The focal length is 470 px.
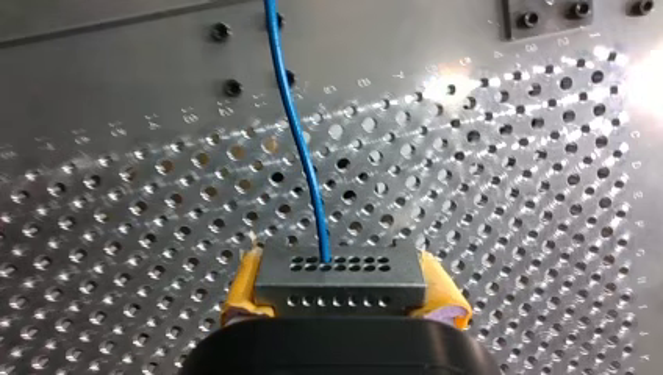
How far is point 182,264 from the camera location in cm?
28.1

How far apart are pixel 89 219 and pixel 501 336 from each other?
266 millimetres

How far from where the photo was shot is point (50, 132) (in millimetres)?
258

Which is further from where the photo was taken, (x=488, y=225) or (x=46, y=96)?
(x=488, y=225)

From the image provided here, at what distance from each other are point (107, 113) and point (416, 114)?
0.174 metres

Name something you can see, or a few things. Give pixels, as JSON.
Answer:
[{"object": "grey connector", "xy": [340, 274]}]

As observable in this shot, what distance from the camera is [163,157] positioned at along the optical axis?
0.877ft

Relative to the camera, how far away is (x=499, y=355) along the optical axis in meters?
0.316

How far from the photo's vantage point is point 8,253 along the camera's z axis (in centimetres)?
26.8

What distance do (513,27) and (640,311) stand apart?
0.210 m

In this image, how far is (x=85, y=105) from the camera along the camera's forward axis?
0.257 m

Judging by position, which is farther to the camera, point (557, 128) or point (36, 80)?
point (557, 128)

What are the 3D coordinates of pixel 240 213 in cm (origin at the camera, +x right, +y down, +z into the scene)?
(-5.5, 0.7, 27.8)

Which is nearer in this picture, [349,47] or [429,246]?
[349,47]

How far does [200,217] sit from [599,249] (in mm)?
254

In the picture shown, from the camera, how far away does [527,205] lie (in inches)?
11.78

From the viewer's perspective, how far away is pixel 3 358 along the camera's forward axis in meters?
0.280

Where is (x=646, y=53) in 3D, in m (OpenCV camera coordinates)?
(0.189, -0.089, 0.284)
